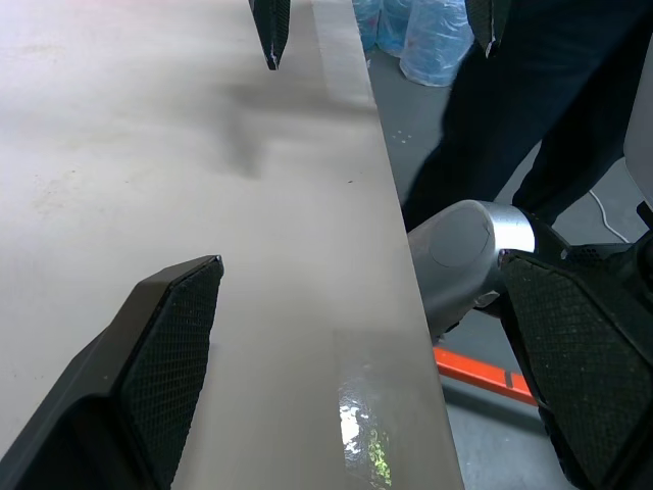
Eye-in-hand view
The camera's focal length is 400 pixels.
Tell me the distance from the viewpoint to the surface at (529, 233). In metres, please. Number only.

0.320

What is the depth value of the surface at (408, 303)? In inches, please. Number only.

5.3

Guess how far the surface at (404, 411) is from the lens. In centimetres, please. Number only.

11.3

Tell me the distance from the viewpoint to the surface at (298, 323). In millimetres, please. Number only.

129

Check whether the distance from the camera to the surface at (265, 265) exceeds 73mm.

yes

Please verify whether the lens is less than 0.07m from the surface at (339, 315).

no

